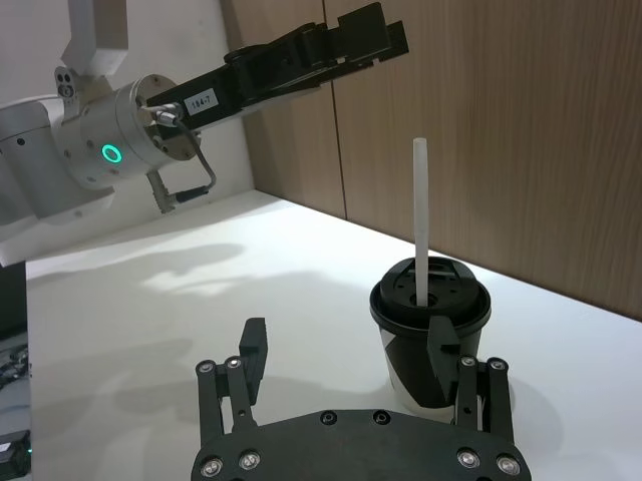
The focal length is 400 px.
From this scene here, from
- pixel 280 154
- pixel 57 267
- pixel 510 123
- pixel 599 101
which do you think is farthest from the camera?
pixel 280 154

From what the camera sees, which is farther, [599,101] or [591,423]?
[599,101]

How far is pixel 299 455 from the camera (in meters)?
0.105

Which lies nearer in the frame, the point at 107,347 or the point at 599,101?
the point at 599,101

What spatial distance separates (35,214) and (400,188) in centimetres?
45.6

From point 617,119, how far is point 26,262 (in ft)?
3.115

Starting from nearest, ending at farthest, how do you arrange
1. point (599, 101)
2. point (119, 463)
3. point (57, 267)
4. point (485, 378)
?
point (485, 378) < point (119, 463) < point (599, 101) < point (57, 267)

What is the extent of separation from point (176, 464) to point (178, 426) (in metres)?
0.038

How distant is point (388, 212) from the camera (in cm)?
63.8

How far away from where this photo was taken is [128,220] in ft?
2.780

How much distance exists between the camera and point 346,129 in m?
0.652

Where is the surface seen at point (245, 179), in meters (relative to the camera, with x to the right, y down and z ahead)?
(-0.192, -0.151, 0.979)

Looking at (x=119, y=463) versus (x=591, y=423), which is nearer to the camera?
(x=591, y=423)

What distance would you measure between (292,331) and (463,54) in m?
0.367

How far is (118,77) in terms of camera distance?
2.494 feet

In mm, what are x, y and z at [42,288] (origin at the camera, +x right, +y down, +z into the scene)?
(-460, 78, 641)

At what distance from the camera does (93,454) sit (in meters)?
0.328

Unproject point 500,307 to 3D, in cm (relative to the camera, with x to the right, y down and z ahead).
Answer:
(19.8, 7.5, 43.9)

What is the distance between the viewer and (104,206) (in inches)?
12.17

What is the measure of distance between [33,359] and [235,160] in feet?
1.983

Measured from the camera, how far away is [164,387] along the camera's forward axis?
38.9 centimetres

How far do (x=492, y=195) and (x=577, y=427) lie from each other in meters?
0.267

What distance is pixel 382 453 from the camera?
10.4cm
